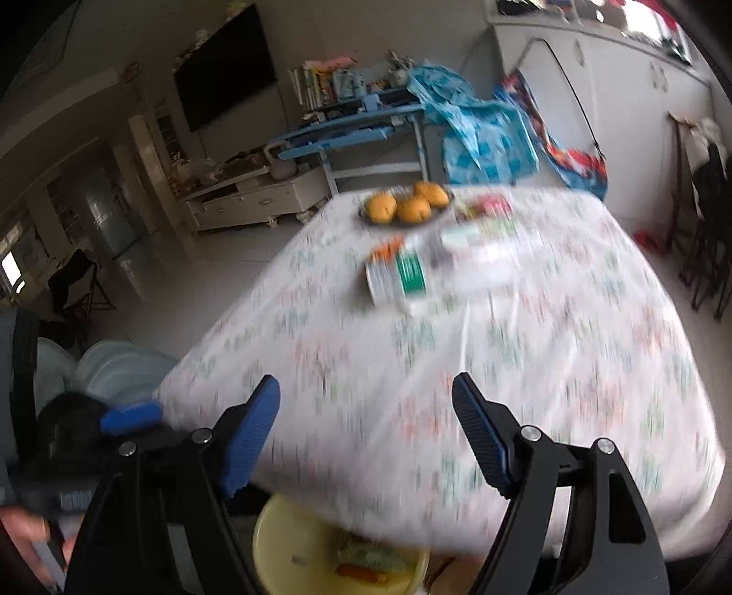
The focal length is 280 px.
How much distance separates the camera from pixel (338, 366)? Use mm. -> 226
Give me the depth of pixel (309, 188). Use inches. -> 63.2
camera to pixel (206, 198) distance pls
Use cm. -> 208.7
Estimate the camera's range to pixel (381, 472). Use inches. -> 5.9
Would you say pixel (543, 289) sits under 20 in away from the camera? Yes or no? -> Yes
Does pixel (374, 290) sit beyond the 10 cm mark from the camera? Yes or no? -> Yes
